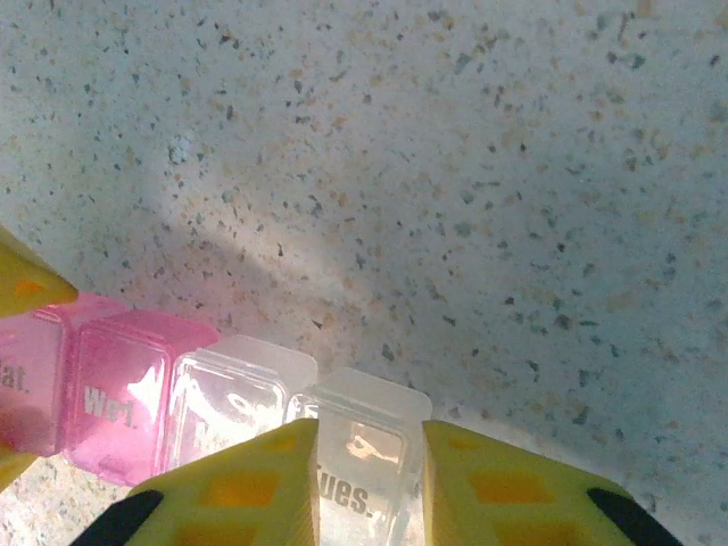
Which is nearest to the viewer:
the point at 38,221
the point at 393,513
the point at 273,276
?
the point at 393,513

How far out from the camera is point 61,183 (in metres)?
0.144

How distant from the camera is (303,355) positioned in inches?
4.64

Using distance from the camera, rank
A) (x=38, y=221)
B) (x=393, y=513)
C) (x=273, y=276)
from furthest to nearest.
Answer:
(x=38, y=221) → (x=273, y=276) → (x=393, y=513)

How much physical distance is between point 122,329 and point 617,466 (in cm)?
11.5

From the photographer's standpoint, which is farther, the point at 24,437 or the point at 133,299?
the point at 133,299

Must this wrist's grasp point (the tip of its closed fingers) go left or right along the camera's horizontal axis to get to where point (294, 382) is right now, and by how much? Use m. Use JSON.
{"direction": "left", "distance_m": 0.017}

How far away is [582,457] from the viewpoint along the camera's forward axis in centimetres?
9.6

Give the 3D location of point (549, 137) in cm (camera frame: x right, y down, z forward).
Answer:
(3.8, -2.9, 9.1)

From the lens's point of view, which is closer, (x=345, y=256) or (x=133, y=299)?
(x=345, y=256)

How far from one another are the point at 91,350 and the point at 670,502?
0.133 meters

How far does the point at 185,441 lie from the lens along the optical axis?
0.343 feet

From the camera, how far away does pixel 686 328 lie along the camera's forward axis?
8.7 cm

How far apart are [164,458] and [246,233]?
2.35 inches

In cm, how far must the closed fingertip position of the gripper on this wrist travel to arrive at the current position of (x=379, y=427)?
0.5

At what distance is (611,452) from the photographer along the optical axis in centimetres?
9.4

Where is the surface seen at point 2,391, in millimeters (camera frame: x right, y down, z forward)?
(-91, 29, 110)

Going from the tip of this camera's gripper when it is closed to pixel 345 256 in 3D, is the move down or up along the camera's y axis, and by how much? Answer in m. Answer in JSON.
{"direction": "up", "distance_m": 0.040}

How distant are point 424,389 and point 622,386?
0.043 m

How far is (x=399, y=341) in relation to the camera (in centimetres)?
10.9

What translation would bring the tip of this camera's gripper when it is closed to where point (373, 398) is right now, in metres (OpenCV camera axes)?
(0.000, -0.008, 0.005)

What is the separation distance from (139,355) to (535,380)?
3.56 inches

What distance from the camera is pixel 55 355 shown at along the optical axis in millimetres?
106

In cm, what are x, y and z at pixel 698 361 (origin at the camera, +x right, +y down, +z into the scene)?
(6.6, 1.6, 8.7)

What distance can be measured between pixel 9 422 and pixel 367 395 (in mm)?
92

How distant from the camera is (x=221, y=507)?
0.059 metres

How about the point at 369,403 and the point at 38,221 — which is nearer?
the point at 369,403
